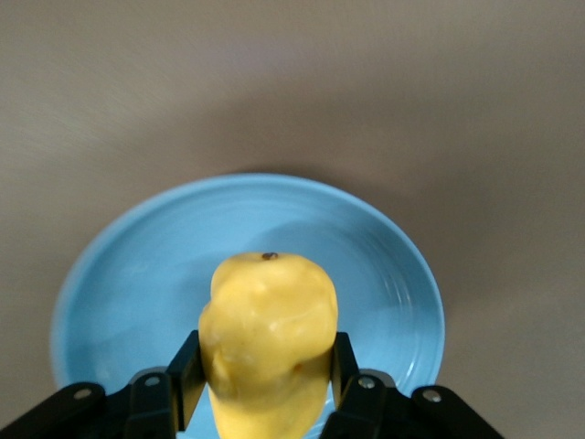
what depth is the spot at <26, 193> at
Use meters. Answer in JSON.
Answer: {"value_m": 0.171}
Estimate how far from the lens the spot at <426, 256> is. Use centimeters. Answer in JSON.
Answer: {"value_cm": 19.9}
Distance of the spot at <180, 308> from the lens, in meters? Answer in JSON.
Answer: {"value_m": 0.190}
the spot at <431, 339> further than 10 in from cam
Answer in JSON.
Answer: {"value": false}
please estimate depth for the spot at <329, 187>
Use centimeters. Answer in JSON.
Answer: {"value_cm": 16.6}
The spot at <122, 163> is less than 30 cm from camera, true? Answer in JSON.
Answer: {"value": true}
